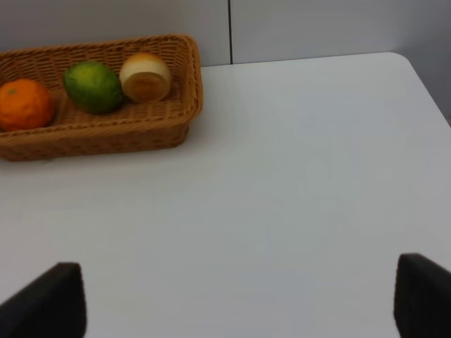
The tan basket located at (137, 127) is located 39.0 centimetres from the end effector's fingertips.
